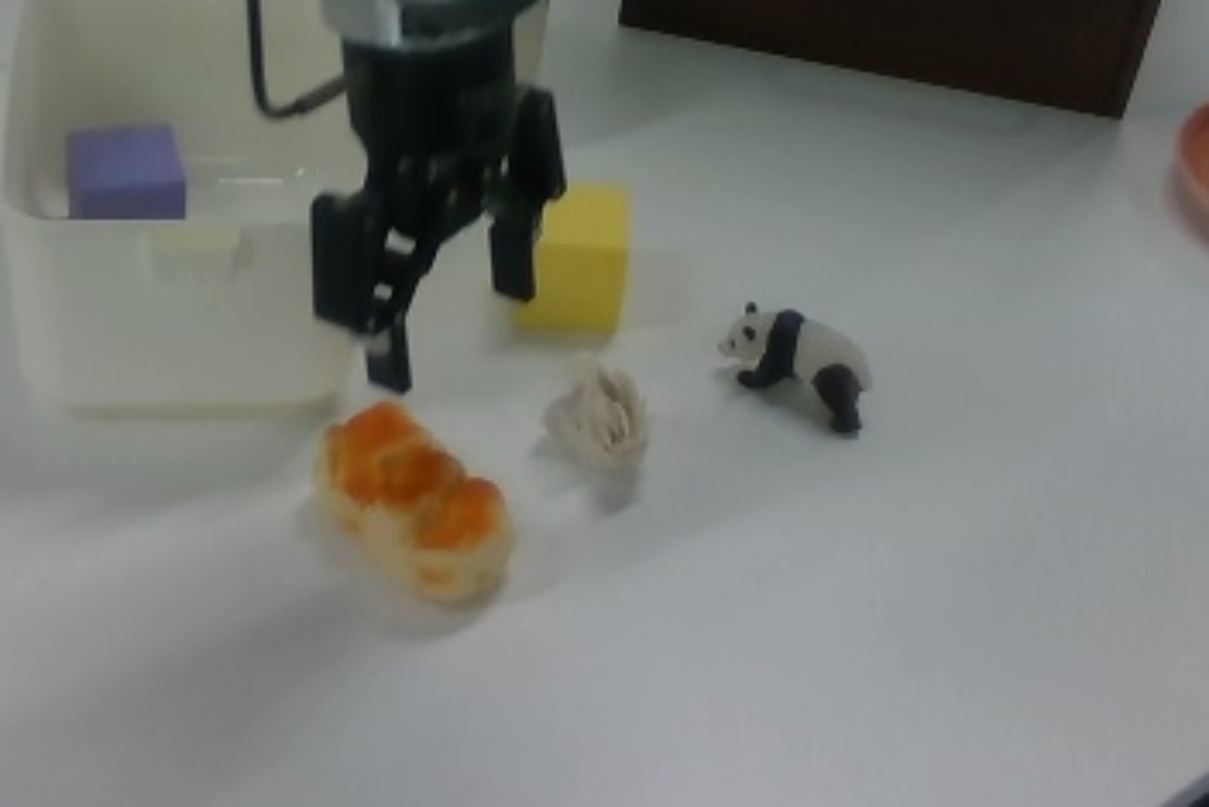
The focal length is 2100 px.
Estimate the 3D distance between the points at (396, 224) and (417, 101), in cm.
7.1
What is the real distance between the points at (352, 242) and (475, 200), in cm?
8.0
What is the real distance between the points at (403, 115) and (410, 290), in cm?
8.4
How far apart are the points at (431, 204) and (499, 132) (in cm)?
4.6
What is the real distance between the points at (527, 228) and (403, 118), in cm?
12.8
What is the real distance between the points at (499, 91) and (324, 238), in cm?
9.7
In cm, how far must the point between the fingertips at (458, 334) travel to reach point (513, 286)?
4.2
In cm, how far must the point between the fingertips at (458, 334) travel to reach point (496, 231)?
5.3
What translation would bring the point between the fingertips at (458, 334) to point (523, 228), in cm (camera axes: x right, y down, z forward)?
3.0, -4.9, 1.0
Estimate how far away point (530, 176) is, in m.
0.988
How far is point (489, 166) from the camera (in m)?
0.924
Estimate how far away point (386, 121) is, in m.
0.882
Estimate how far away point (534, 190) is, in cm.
98.1
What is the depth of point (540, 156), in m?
0.972
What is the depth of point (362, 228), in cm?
87.5
